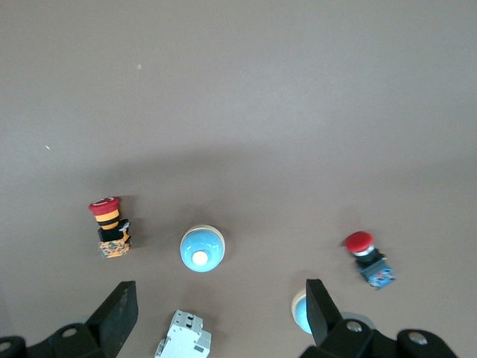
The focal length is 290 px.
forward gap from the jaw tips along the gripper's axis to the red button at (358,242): 23cm.
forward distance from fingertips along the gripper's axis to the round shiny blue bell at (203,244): 22cm.
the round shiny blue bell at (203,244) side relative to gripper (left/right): Left.
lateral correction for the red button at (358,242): Right.
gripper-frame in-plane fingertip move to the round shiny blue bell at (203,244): Left by 4cm and down by 5cm.
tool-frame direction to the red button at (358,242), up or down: Down.
